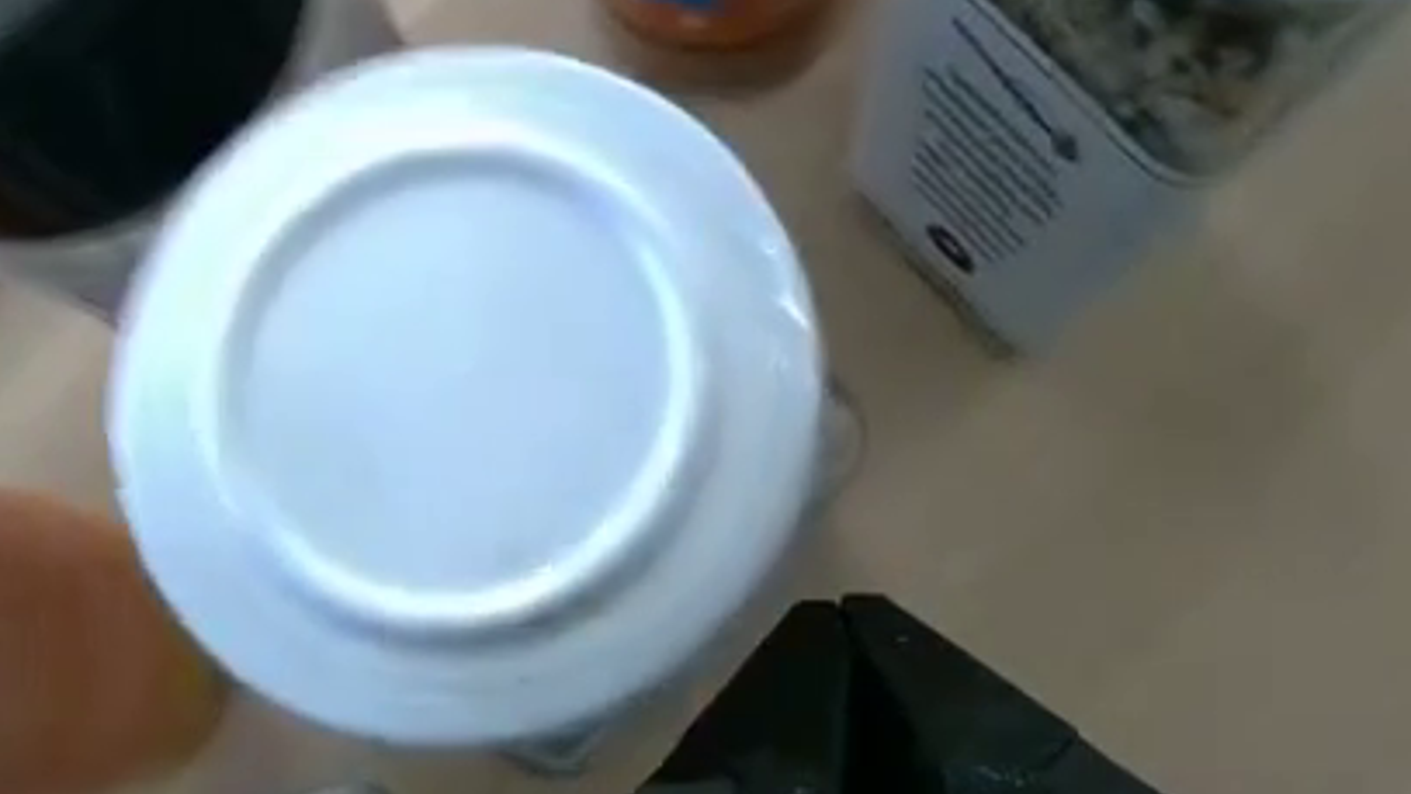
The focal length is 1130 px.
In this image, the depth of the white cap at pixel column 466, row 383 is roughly 68 millimeters.
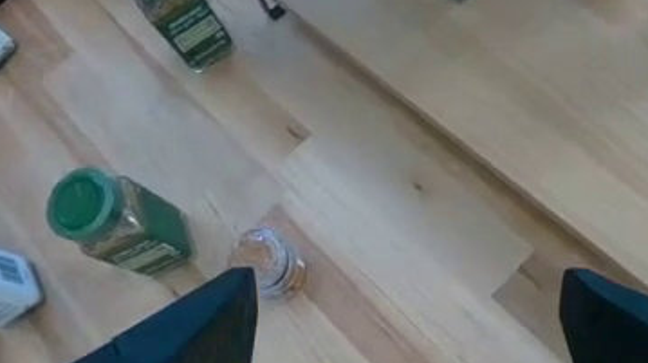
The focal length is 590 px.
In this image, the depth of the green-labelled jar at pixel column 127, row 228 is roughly 356 millimeters.
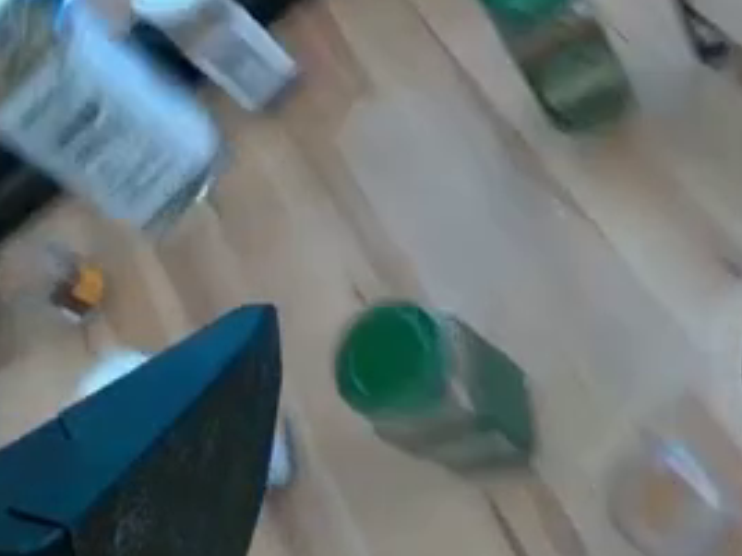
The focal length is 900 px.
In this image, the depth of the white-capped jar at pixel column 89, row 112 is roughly 285 millimeters.
